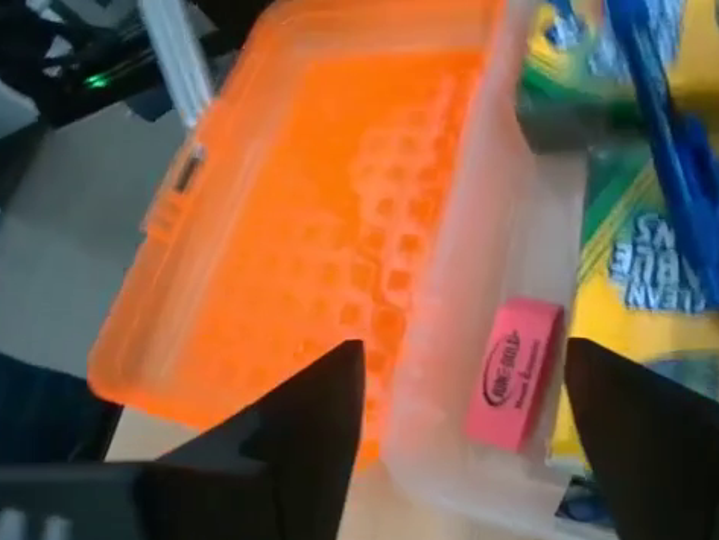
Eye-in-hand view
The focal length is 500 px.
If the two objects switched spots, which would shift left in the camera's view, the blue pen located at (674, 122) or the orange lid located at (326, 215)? the blue pen
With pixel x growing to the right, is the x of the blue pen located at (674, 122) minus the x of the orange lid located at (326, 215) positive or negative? positive
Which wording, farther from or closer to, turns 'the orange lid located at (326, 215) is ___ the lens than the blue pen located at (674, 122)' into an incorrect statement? closer to
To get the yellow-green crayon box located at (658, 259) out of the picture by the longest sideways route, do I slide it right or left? left
